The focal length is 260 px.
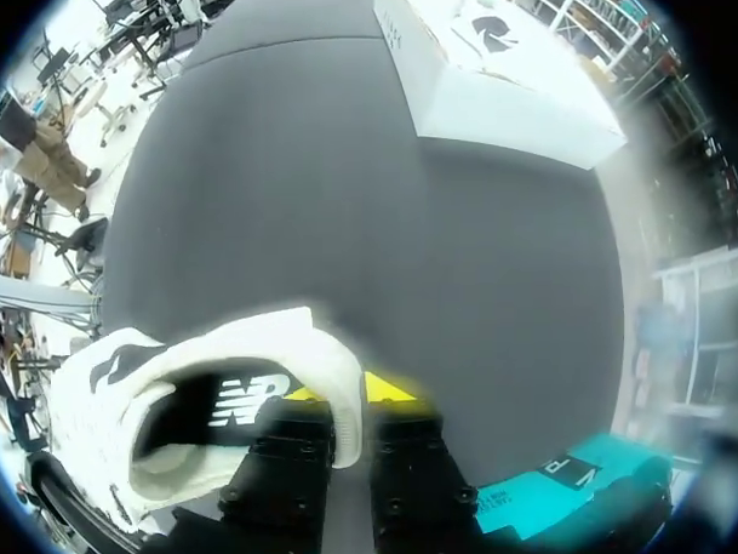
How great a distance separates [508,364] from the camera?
0.205 m

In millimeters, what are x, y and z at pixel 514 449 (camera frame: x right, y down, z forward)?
(158, 180, 192)

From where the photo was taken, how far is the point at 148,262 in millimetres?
195

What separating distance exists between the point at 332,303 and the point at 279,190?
4.46 inches

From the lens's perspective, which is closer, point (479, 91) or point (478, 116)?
point (479, 91)

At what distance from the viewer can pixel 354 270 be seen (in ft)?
0.682

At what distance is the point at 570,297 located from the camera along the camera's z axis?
0.722 feet

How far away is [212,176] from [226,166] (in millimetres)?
17

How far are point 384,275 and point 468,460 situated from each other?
0.654 ft

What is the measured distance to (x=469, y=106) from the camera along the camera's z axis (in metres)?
0.182

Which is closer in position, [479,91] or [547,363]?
[479,91]

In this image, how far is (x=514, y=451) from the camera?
192 millimetres

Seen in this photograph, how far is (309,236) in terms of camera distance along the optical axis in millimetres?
210

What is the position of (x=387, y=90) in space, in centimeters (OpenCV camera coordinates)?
(2.5, -21.8, 24.2)

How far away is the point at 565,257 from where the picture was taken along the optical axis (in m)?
0.226

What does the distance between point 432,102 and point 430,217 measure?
10.8 centimetres

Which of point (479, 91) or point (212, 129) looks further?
point (212, 129)

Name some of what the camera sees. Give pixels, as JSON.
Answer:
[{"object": "sneaker", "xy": [156, 405]}]
